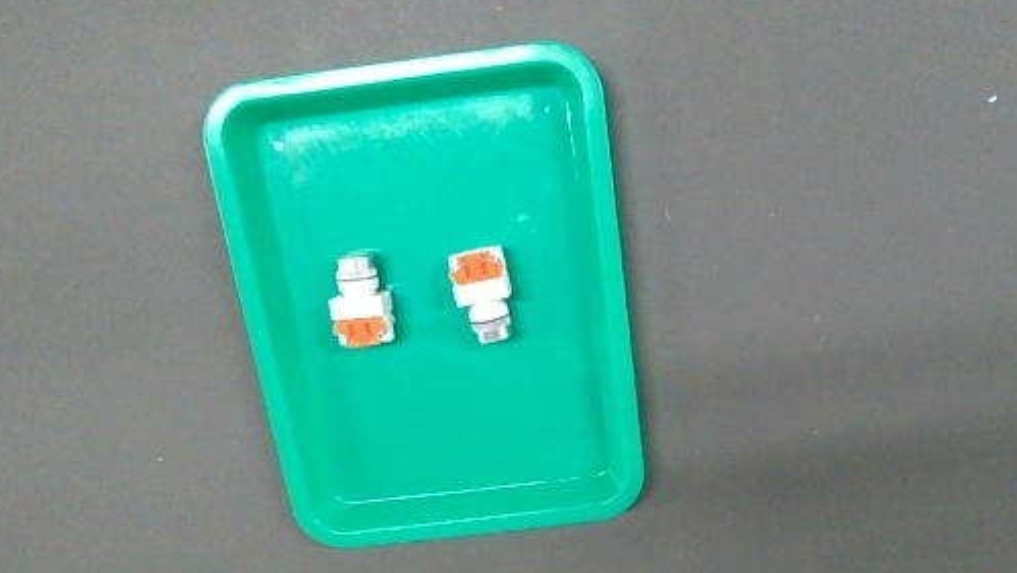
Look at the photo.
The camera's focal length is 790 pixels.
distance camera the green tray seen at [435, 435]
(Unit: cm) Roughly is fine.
About 60cm.
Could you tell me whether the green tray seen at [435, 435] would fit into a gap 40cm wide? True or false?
True.
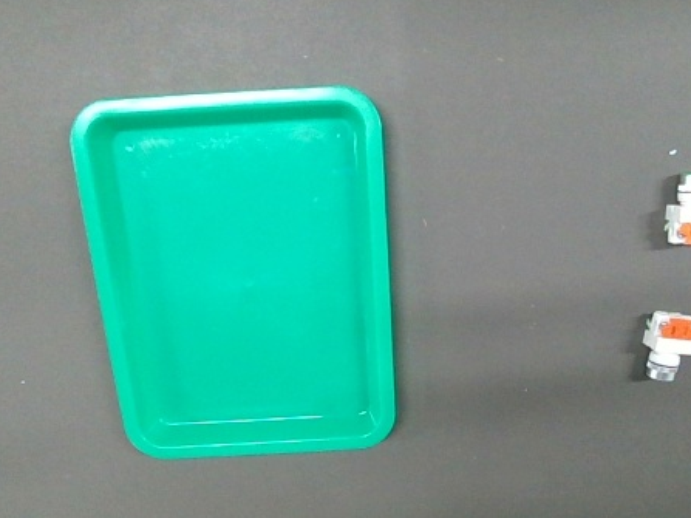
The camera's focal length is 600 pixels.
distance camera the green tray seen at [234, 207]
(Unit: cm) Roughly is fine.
About 55cm.
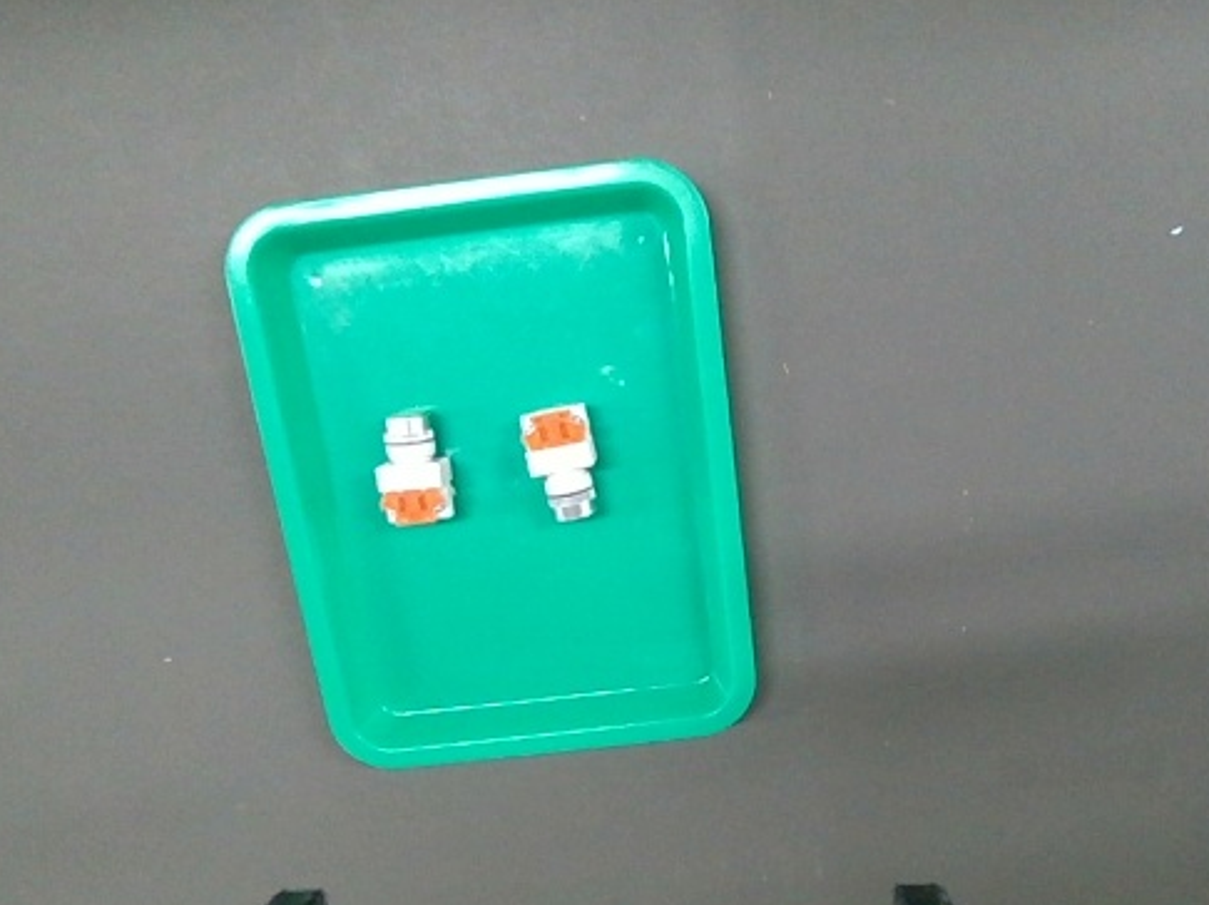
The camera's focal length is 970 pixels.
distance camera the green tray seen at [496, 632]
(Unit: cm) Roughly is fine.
About 60cm.
